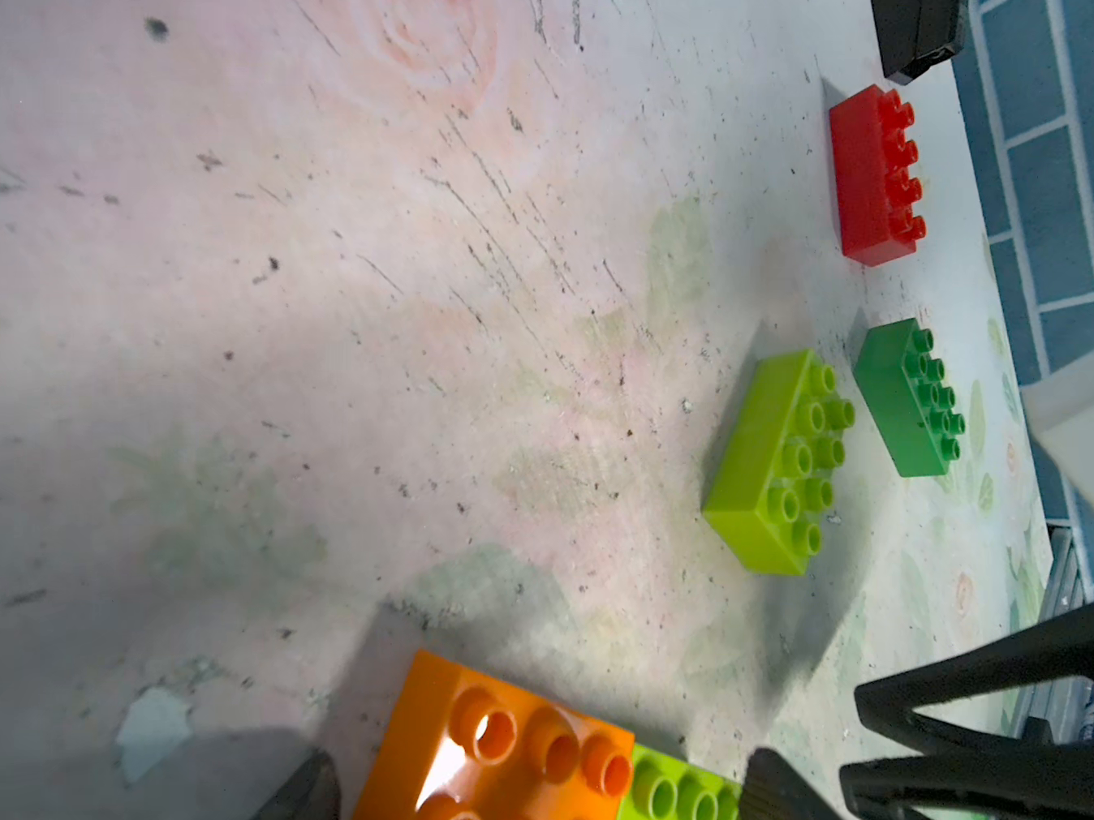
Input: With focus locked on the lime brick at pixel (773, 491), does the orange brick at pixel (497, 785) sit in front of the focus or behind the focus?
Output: in front of the focus
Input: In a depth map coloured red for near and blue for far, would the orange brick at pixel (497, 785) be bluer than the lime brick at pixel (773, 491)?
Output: no
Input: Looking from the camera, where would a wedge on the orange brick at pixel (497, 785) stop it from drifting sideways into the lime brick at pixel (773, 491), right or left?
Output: right
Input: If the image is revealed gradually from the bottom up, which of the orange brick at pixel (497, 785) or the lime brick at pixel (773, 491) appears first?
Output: the orange brick
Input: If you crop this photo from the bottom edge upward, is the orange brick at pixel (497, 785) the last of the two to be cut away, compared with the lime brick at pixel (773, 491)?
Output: no
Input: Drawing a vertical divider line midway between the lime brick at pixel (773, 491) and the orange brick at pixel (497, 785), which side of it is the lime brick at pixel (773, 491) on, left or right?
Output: right
